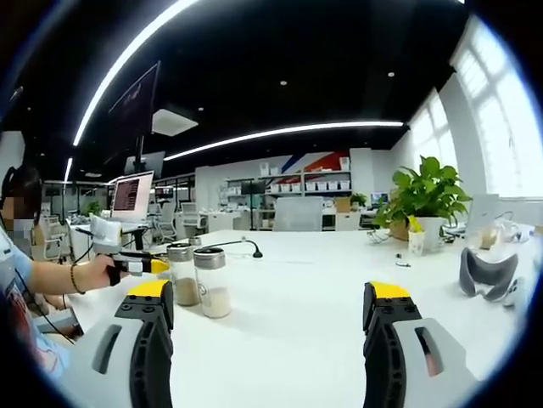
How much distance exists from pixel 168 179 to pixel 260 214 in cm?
349.8

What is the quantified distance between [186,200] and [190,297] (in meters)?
5.79

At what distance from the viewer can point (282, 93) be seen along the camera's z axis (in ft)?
8.63

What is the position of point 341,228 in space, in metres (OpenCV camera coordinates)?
(1.196, 0.415, 2.801)

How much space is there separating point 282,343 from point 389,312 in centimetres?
20.0

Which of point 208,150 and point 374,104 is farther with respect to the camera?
point 208,150

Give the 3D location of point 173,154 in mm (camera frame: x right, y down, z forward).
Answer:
(-2929, -1493, 4759)

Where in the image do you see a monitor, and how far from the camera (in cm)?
(131, 194), 69.1 cm

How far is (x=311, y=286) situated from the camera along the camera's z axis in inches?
15.26

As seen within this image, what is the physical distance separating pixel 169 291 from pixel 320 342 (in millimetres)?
217

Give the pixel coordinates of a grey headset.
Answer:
[485, 276]

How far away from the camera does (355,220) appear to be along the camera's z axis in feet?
8.99

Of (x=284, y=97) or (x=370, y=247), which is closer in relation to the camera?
(x=370, y=247)

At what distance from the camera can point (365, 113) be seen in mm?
3122

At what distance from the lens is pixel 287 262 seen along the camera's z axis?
577mm

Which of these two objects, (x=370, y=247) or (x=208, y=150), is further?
(x=208, y=150)

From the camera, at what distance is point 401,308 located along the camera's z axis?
6.4cm

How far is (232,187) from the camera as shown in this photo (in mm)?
5621

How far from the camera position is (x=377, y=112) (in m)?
3.00
